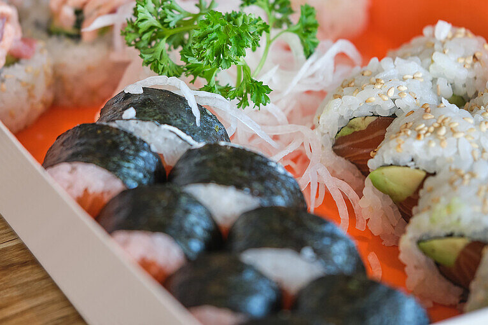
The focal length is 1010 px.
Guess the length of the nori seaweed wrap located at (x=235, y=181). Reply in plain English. End to end, the nori seaweed wrap located at (x=235, y=181) spans about 3 centimetres.
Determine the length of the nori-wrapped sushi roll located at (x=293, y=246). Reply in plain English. The true length of the nori-wrapped sushi roll located at (x=293, y=246), not its pixel size, is 3 centimetres.
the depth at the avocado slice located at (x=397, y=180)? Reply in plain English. The distance from the camera to the avocado slice located at (x=397, y=180) is 26 centimetres.
